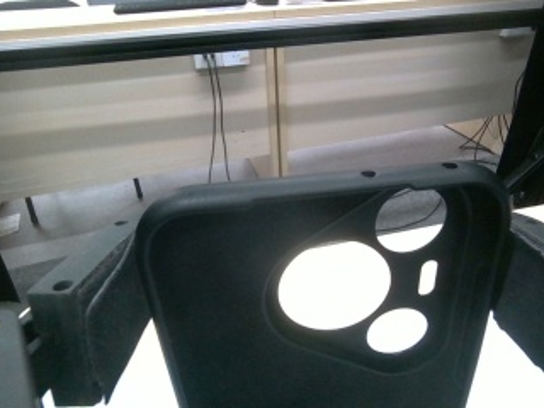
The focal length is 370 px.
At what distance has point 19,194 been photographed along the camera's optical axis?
4.031ft

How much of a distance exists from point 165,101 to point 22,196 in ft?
1.870

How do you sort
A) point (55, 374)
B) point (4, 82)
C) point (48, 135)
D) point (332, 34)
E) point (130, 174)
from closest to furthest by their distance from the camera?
point (55, 374)
point (332, 34)
point (4, 82)
point (48, 135)
point (130, 174)

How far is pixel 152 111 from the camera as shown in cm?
120.5

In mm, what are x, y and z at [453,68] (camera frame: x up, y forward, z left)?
(549, 1467, -735)

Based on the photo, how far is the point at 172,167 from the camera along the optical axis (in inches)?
52.24

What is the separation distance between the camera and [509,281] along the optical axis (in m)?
0.079

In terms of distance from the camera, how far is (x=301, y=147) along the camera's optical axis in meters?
1.469

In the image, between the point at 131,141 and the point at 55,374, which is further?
the point at 131,141

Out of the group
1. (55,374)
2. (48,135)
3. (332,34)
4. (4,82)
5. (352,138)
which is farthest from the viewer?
(352,138)

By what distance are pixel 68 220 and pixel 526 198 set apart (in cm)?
188.4

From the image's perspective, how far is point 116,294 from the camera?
0.231ft

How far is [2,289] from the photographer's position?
104.1 cm

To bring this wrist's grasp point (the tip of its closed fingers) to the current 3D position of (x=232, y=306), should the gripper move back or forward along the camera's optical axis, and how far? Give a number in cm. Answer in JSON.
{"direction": "back", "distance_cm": 2.9}

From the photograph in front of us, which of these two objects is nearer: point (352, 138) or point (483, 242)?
point (483, 242)

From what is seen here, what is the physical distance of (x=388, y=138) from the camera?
6.652ft

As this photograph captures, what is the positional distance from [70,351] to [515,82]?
197.5 cm

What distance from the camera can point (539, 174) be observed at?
130.3 centimetres

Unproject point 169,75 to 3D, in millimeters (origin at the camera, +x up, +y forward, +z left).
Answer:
(402, 1160, 321)

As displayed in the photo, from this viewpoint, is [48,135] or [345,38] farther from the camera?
[48,135]

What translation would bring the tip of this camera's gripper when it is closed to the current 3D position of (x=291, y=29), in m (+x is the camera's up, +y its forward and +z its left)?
(0.396, 0.705, -0.031)

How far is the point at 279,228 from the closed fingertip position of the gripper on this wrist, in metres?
0.038

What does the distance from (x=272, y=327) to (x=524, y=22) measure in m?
1.234

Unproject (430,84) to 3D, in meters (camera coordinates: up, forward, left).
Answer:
(0.488, 1.476, -0.647)

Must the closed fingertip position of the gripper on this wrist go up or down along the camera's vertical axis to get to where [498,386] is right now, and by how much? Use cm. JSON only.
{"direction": "down", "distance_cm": 9.6}

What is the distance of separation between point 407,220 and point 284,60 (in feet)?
2.575

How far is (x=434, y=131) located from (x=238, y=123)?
4.281ft
